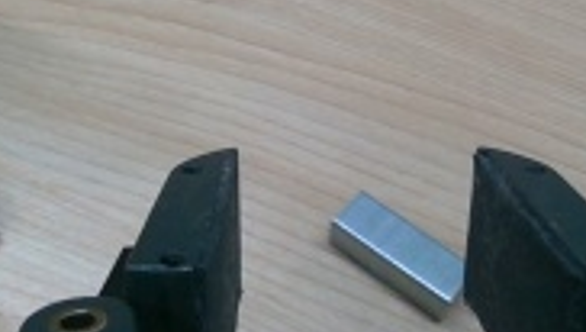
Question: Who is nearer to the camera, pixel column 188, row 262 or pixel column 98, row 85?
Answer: Pixel column 188, row 262.

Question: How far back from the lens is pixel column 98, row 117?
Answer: 8.1 inches.

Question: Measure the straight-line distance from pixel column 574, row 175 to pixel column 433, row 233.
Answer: 1.8 inches.

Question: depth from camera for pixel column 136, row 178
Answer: 7.6 inches.

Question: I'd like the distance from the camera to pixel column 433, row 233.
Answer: 7.2 inches.

